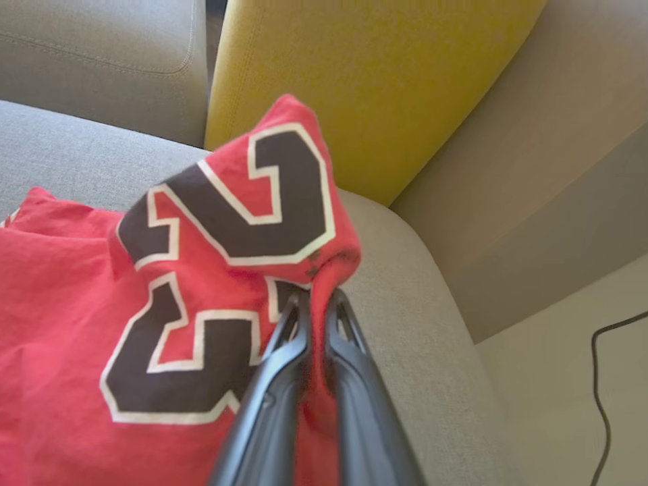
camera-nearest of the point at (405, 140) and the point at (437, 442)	the point at (437, 442)
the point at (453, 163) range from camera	43.9 cm
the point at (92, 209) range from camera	22.6 cm
